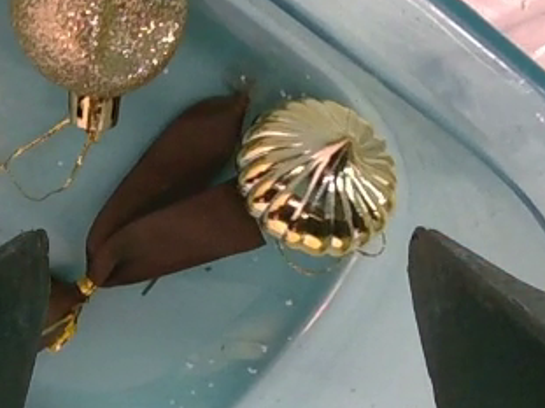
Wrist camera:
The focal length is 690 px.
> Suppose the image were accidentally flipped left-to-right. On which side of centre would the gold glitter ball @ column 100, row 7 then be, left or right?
Right.
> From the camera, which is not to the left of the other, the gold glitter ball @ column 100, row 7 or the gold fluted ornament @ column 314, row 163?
The gold fluted ornament.
